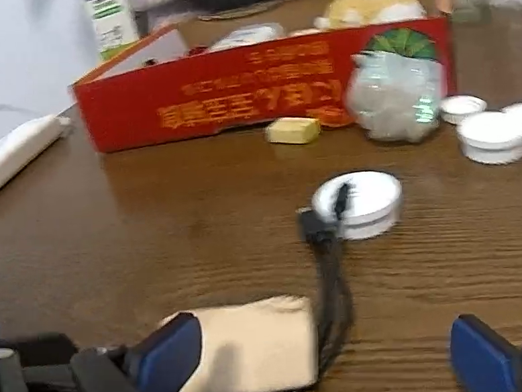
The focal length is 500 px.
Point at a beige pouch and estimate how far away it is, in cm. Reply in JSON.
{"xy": [254, 354], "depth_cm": 17.5}
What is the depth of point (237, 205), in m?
0.29
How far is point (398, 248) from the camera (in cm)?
22.9
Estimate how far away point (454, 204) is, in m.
0.25
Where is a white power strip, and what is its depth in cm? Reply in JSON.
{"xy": [6, 150], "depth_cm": 43.7}
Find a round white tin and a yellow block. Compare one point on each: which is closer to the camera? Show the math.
Round white tin: pixel (361, 200), depth ~ 23.7 cm
Yellow block: pixel (292, 131), depth ~ 34.3 cm
Depths: 23.7 < 34.3
Answer: round white tin
